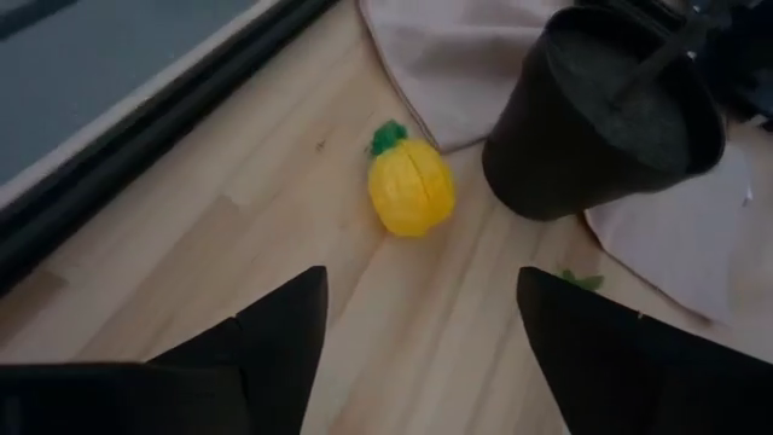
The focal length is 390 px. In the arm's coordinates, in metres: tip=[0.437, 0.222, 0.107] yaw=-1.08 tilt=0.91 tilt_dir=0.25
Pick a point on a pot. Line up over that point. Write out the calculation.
Pot: pixel (616, 115)
Where the gripper would land: (348, 361)
Offset right in the picture ~ 0.128 m
Offset up in the picture ~ 0.121 m
Picture right, in the arm's axes = (cos(yaw), sin(yaw)) = (cos(-1.08), sin(-1.08)) = (0.471, -0.882)
Picture up, in the arm's axes = (-sin(yaw), cos(yaw)) = (0.882, 0.471)
Move = offset right * picture right + offset up * picture up = 0.128 * (0.471, -0.882) + 0.121 * (0.882, 0.471) = (0.167, -0.056) m
Target = tip + move = (0.437, 0.222) + (0.167, -0.056) = (0.604, 0.166) m
Distance to move = sqrt(0.167**2 + (-0.056)**2) = 0.176 m
Lined up already (within 0.02 m)? 0.176 >= 0.02, so no
